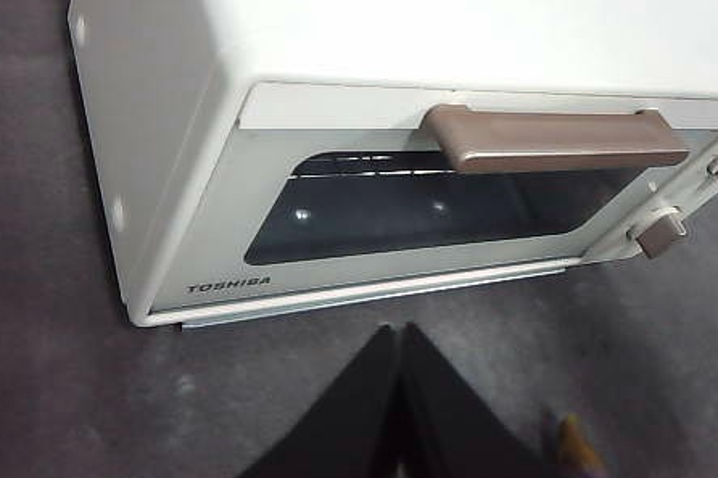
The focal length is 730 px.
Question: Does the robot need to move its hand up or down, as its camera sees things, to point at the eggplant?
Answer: down

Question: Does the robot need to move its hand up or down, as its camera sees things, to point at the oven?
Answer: up

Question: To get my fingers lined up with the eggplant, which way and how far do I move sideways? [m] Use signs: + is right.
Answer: +0.101

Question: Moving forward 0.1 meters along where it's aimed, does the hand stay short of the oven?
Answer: yes

